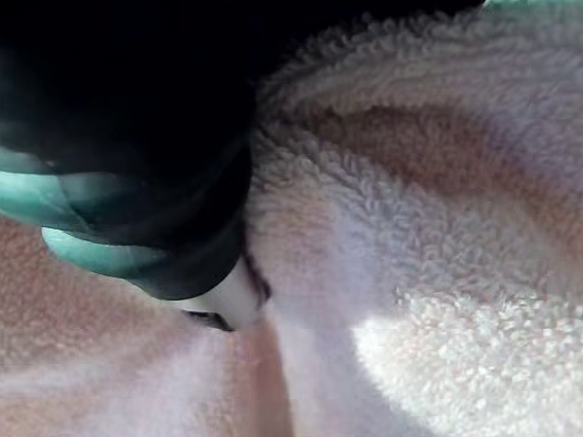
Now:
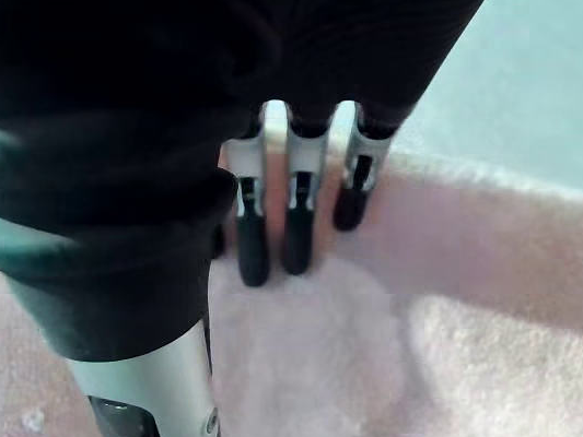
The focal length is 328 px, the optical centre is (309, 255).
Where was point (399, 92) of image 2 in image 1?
on the gripper
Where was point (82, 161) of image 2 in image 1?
on the gripper
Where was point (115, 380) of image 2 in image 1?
moved
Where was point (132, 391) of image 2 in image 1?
moved
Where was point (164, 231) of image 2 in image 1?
on the gripper
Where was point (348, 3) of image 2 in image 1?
moved
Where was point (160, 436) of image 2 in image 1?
on the gripper
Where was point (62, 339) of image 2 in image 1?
on the gripper
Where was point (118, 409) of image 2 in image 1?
on the gripper
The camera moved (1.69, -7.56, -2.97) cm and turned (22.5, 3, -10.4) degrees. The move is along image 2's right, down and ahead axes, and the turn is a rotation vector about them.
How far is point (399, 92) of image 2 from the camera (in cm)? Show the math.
Same point in image 1: it moves with the camera, so can't triangulate
Depth ≈ 7.2 cm
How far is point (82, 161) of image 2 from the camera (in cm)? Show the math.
Same point in image 1: it moves with the camera, so can't triangulate
Depth ≈ 4.3 cm
